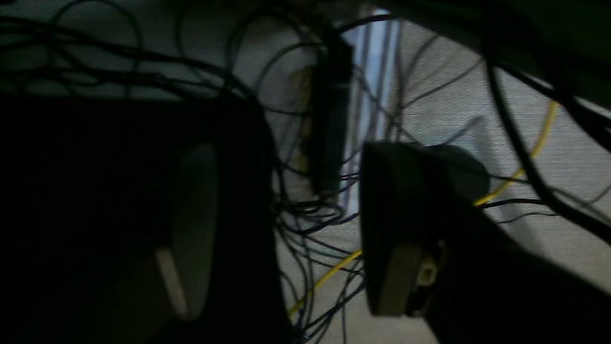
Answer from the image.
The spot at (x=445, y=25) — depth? 348 millimetres
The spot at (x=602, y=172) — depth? 870 millimetres
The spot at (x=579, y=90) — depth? 213 millimetres
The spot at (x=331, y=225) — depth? 764 millimetres
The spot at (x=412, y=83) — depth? 701 millimetres
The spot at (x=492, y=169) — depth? 788 millimetres
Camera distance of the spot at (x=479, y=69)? 714 millimetres
